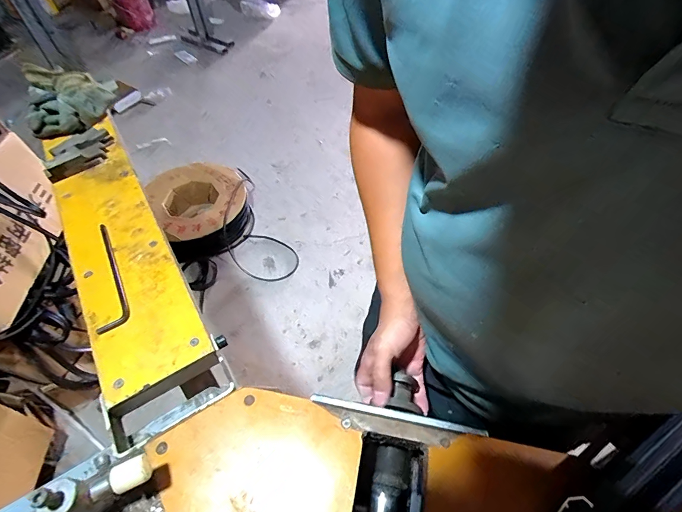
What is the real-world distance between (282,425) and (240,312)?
1.142 metres

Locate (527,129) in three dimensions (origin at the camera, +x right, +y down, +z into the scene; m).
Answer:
(0.086, -0.058, 0.167)

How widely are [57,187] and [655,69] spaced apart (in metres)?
0.718

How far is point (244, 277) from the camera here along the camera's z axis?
1553 millimetres

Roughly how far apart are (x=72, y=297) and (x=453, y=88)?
125.6cm

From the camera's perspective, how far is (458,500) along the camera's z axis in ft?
1.078

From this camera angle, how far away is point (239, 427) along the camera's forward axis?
1.193ft

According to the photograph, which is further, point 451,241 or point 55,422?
point 55,422

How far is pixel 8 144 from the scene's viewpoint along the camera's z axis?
3.342 ft

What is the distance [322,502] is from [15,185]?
48.41 inches

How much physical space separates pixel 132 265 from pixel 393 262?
345mm

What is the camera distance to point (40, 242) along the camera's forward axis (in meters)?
1.041

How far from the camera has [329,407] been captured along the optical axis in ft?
1.230

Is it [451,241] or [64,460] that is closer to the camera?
[451,241]

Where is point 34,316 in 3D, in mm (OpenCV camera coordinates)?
(-829, 163, 980)

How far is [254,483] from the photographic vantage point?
1.108 feet

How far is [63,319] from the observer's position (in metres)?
1.058

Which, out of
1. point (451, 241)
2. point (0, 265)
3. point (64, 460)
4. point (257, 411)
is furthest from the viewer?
point (64, 460)

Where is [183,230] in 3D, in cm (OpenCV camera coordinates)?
(-65.8, -10.5, 151.2)

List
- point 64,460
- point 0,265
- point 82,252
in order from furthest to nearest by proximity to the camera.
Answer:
point 64,460 → point 0,265 → point 82,252

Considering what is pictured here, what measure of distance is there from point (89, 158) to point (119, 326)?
339mm

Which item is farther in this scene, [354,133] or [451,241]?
[354,133]

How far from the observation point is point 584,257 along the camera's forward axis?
0.184 m
